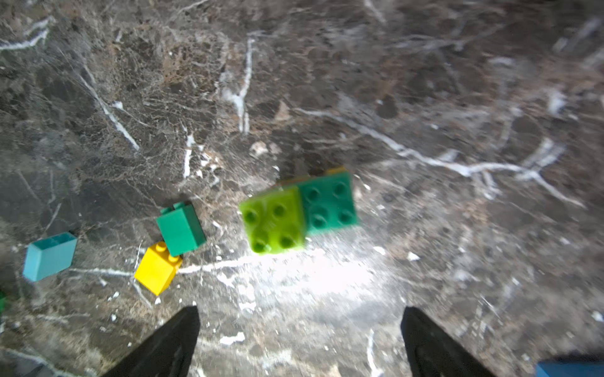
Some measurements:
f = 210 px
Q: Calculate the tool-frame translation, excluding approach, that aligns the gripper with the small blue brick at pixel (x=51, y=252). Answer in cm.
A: 25.8 cm left, then 6.1 cm down.
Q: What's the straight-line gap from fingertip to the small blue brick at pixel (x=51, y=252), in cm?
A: About 28.6 cm.
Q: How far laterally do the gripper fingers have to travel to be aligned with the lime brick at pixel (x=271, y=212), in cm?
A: 1.5 cm left.
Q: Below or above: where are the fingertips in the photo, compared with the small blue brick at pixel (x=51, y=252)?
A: Below.
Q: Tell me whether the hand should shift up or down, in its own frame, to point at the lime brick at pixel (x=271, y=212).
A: Up.
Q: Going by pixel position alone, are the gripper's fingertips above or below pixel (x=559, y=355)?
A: Above.
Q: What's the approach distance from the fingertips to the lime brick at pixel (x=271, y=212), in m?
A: About 0.034 m.
